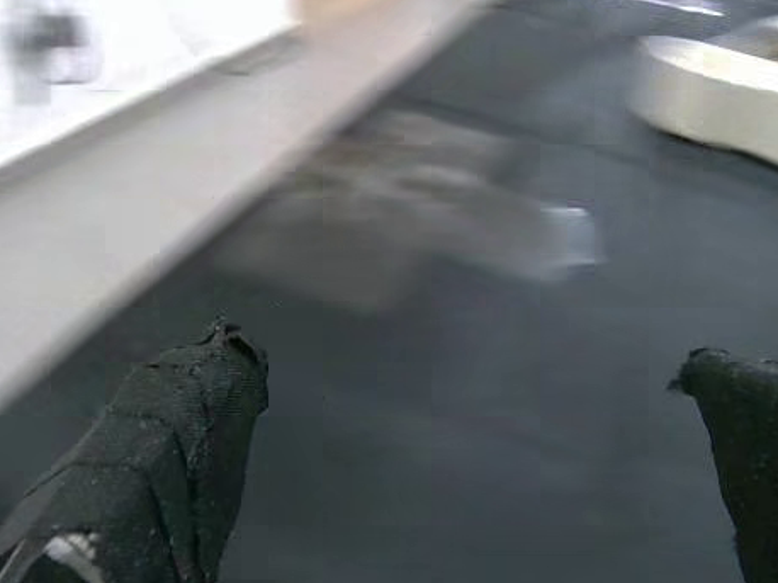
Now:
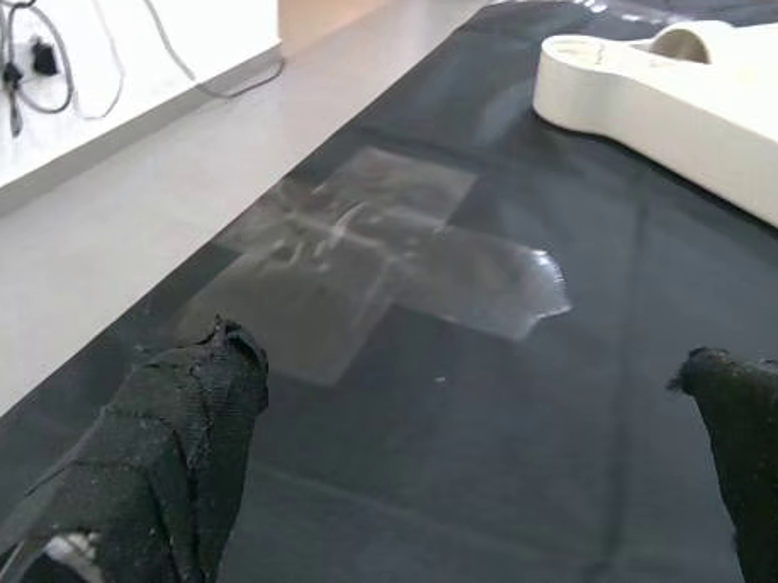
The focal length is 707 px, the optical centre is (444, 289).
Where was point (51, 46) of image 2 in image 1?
[67, 17]
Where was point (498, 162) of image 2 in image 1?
[525, 126]
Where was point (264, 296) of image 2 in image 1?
[308, 236]
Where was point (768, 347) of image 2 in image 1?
out of view
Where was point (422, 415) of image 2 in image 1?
[460, 346]
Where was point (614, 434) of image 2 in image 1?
[639, 370]
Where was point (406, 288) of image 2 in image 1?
[442, 235]
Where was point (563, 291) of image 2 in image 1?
[589, 244]
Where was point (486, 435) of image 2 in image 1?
[521, 366]
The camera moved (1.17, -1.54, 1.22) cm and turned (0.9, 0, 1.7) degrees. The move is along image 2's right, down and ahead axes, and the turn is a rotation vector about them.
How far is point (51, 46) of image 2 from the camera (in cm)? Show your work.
Match in image 1: (67, 17)
Lens distortion: small
Without the rotation = (67, 17) rotated by (-0.9, 0, -1.7) degrees = (61, 41)
Disparity in x = 61 − 51 = 10 px
Pixels from centre = 61 − 444 = -383 px
Depth = (focal length × move right − pixels from centre × move ahead) ÷ disparity = (707 × 1.17 − (-383) × 1.22) ÷ 10 = (827.19 − (-467.26)) ÷ 10 = 1294.45 ÷ 10 = 129.4 cm
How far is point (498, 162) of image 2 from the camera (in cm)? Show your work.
Match in image 1: (525, 126)
Lens distortion: small
Without the rotation = (525, 126) rotated by (-0.9, 0, -1.7) degrees = (520, 135)
Disparity in y = 135 − 162 = -27 px
Pixels from centre = 135 − 289 = -154 px
Depth = (focal length × move down − pixels from centre × move ahead) ÷ disparity = (707 × (-1.54) − (-154) × 1.22) ÷ (-27) = (-1088.78 − (-187.88)) ÷ (-27) = -900.9 ÷ (-27) = 33.4 cm
